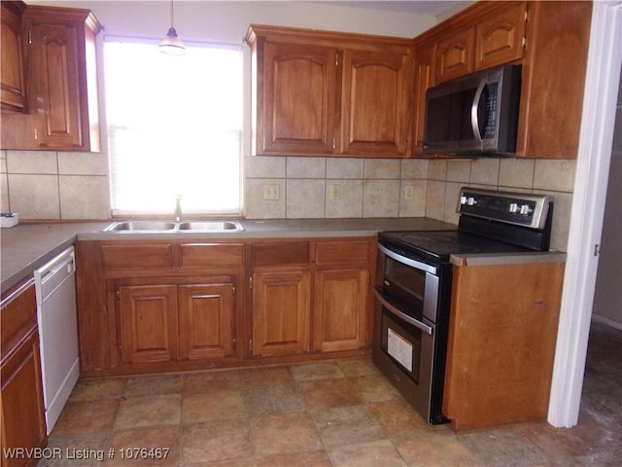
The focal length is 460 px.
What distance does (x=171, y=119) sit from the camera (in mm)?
3023

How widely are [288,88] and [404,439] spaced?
6.71ft

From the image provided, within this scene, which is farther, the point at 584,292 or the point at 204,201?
the point at 204,201

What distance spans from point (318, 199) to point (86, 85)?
160 centimetres

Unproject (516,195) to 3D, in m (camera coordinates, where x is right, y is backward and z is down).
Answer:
(1.07, -2.38, -0.20)

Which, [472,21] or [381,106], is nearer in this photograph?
[472,21]

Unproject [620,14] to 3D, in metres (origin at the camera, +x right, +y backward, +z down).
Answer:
(1.32, -1.96, -0.94)

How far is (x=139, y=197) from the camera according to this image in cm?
306

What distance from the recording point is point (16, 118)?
2.58 m

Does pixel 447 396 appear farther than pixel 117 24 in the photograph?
No

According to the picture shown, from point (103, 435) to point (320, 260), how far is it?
1.42m

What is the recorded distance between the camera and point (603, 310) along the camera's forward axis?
3797 millimetres

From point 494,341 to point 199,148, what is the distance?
2155 mm

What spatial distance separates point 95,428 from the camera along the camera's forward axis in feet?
7.11

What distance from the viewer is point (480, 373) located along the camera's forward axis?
7.13 feet

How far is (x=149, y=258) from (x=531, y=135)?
2.04m

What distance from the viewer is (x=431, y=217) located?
3.45 m

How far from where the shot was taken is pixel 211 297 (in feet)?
8.73

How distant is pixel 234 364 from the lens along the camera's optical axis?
9.12 ft

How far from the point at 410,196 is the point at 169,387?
212 cm

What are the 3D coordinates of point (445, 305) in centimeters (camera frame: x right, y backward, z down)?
(62, -213, 33)
